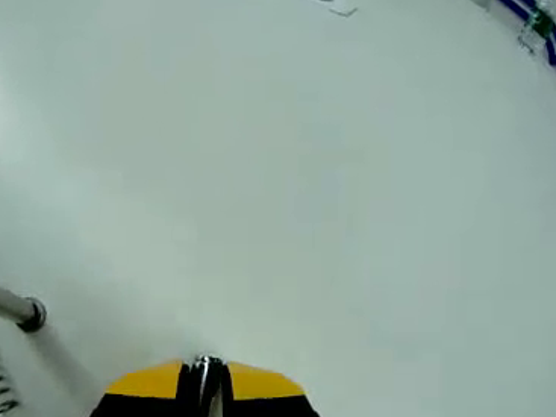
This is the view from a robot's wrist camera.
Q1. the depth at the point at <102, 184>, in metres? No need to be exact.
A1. Roughly 0.15 metres.

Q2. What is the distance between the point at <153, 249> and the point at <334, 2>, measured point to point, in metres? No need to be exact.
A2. Roughly 0.34 metres.

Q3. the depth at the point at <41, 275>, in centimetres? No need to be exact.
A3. Roughly 12 centimetres.

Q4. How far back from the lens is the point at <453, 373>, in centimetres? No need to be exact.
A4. Roughly 14 centimetres.

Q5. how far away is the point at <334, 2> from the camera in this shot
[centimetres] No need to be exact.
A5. Roughly 31 centimetres.

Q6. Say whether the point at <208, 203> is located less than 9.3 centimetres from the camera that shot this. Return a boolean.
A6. False

